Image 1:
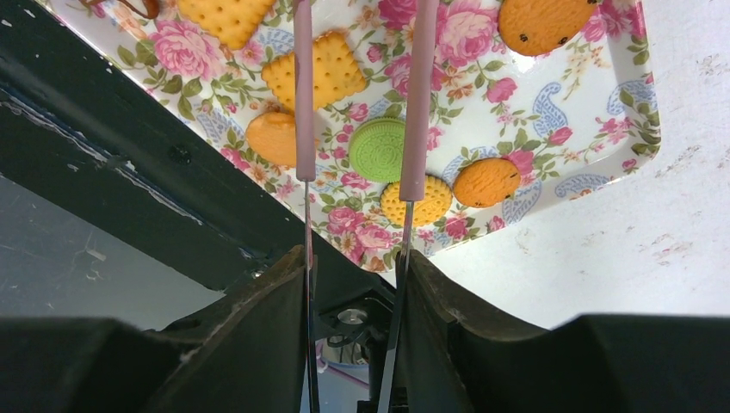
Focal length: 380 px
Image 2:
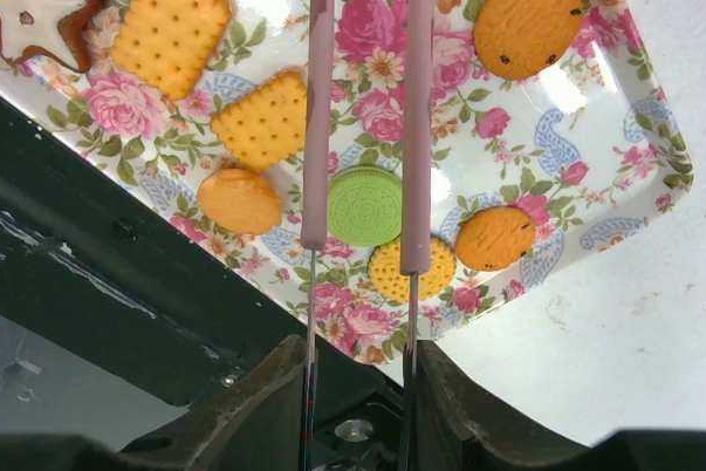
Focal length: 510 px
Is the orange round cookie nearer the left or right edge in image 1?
Right.

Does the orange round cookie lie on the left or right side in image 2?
Right.

